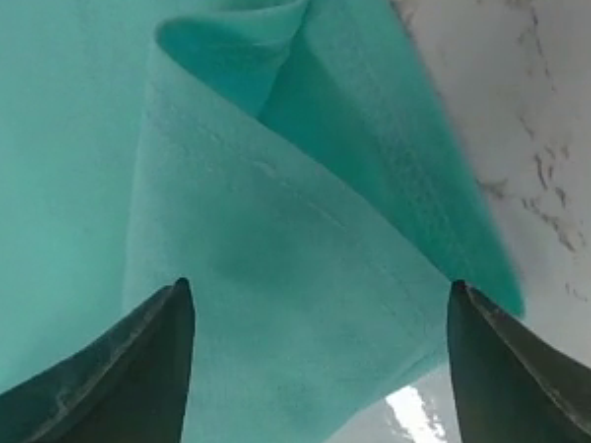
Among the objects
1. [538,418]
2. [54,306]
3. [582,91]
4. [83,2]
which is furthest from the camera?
[54,306]

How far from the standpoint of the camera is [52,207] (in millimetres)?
209

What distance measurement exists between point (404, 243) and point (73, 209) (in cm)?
9.0

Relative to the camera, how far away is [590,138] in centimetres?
16.1

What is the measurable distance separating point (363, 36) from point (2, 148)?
104 mm

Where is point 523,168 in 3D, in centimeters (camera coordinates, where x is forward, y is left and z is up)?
(16.7, -5.0, 1.2)

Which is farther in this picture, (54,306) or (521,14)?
(54,306)

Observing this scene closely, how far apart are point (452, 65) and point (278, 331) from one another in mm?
71

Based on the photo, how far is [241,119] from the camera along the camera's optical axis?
0.16 m

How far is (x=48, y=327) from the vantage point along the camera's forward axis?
8.62 inches

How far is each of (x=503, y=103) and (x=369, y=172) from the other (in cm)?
3.4

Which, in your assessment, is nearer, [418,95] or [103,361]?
[103,361]

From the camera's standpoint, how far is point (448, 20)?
165 mm

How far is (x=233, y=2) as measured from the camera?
179mm

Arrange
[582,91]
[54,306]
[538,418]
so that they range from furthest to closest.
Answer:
1. [54,306]
2. [582,91]
3. [538,418]

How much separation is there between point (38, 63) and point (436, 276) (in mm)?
115

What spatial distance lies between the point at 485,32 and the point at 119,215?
0.339ft

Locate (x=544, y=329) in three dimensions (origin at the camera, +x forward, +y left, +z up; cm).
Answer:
(17.4, -5.7, -2.5)

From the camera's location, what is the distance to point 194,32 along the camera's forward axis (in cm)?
16.1

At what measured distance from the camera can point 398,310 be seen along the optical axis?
0.17 meters

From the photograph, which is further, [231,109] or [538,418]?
[231,109]

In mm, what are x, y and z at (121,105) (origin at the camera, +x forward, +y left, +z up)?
(195, 44, 29)

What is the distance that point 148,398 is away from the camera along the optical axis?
114 millimetres
